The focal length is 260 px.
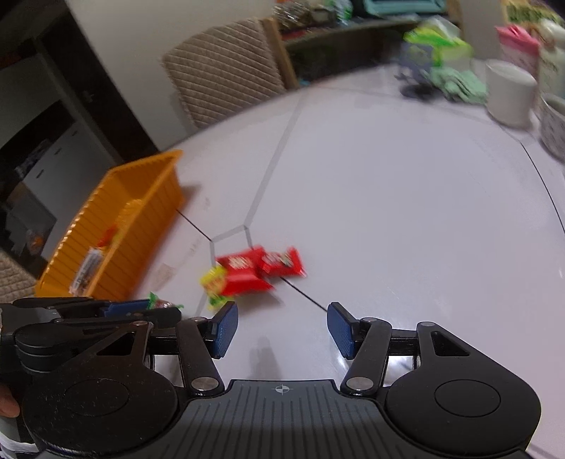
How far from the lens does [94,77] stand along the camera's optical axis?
1.857 meters

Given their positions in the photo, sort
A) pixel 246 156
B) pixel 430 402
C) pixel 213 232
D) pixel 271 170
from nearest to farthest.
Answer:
pixel 430 402, pixel 213 232, pixel 271 170, pixel 246 156

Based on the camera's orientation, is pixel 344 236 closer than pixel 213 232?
Yes

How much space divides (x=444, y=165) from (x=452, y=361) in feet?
0.907

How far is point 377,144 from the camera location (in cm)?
31.3

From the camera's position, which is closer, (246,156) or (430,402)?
(430,402)

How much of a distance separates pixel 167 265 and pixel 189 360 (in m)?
0.263

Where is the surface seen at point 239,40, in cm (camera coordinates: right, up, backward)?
(-16.7, 81.1, -81.3)

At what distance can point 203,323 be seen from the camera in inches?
3.90

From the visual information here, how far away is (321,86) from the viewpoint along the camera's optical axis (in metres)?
0.483

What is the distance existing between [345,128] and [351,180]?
12.1 cm

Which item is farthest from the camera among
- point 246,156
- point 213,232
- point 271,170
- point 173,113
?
point 173,113

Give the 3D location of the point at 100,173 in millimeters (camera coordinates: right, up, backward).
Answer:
(-1986, 770, -2320)

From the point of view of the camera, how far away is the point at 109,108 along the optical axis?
2.176 metres

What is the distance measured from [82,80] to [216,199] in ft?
10.110

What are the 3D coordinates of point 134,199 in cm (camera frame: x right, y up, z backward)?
(-27.5, 8.4, -43.5)

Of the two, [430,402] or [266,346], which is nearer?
[430,402]

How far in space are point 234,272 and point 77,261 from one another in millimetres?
336

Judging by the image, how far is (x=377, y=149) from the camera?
12.14 inches

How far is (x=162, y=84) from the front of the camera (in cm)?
104.9

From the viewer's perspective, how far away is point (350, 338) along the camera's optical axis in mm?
98

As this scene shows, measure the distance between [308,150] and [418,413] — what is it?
1.147 feet

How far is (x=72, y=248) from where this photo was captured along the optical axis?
0.347 metres
